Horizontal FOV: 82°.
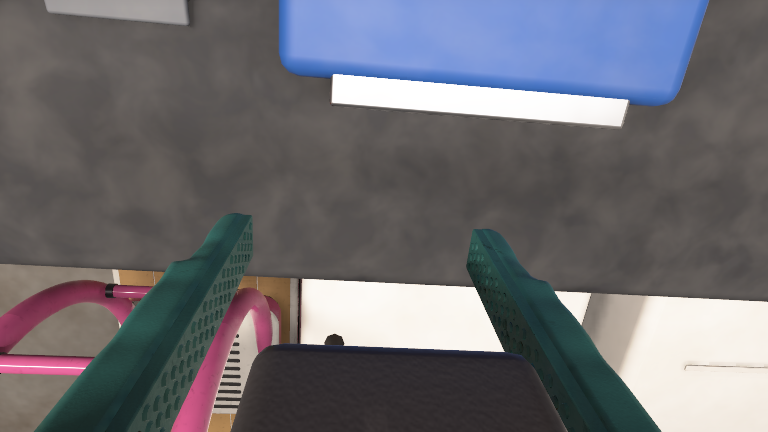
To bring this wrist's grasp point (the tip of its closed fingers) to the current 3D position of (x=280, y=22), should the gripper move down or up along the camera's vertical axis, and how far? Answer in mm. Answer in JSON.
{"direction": "up", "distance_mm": 115}

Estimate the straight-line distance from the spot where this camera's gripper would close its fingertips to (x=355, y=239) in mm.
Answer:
242

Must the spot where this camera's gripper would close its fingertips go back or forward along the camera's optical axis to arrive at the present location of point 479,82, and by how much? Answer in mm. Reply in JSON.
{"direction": "forward", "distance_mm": 88}

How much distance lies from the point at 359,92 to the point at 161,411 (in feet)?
0.67

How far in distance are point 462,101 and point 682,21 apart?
0.13m

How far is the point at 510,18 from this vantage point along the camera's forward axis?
242 millimetres

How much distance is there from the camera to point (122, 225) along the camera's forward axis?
0.39 meters

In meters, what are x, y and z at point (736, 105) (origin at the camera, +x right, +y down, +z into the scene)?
(0.300, -0.094, 0.380)

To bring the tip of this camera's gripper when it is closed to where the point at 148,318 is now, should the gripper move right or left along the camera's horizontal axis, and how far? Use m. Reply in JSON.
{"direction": "left", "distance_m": 0.045}

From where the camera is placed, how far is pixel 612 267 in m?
0.44

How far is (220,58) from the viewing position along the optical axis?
34.4 cm

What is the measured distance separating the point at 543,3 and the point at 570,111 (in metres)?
0.06

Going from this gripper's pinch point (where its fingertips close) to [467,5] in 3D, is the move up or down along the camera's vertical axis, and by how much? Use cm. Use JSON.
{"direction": "up", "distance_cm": 12.2}

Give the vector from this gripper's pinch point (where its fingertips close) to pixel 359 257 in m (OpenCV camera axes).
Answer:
(-0.015, 0.029, 0.248)

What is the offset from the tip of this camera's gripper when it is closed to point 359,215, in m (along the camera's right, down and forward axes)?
(-0.014, -0.010, 0.232)

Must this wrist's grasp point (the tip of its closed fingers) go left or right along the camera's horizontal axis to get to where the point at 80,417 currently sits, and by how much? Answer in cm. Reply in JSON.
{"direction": "left", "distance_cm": 4.3}

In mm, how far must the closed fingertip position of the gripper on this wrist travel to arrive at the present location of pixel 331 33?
131

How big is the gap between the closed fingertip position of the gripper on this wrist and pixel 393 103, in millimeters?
120

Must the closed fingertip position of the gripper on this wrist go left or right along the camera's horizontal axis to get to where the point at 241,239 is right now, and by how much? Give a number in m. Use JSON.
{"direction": "left", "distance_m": 0.039}

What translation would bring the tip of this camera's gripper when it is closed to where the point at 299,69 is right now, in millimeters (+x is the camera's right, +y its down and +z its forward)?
(-39, -92, 81)
